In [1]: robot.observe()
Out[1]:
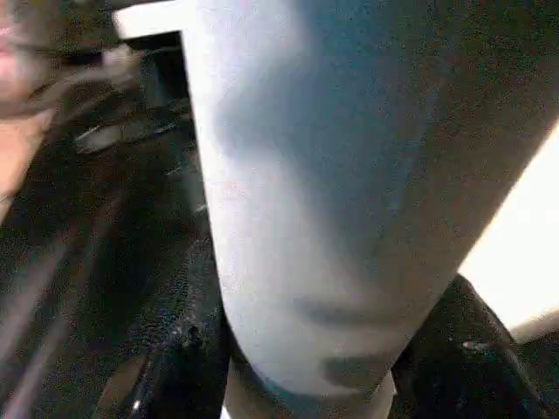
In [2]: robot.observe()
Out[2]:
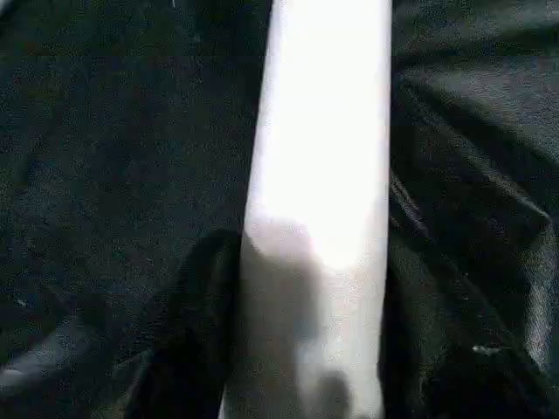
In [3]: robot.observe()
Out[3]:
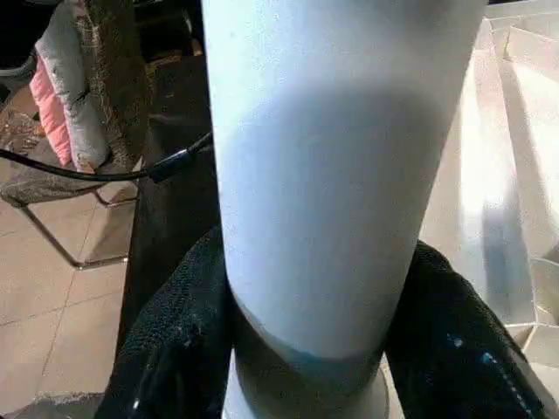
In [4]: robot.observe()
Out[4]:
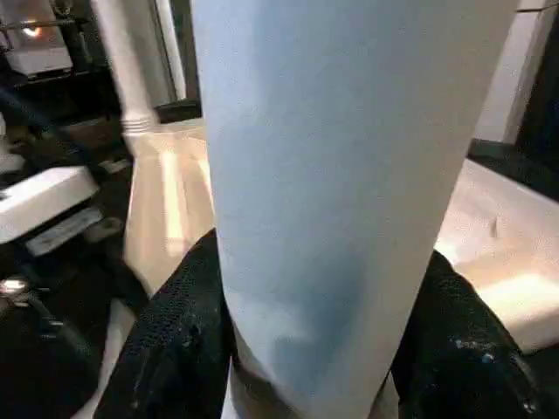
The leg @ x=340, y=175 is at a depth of five centimetres.
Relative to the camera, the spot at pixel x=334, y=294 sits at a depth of six centimetres.
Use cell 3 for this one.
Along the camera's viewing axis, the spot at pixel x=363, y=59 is five centimetres out.
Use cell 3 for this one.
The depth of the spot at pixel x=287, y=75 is five centimetres.
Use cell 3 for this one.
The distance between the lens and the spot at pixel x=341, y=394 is eight centimetres.
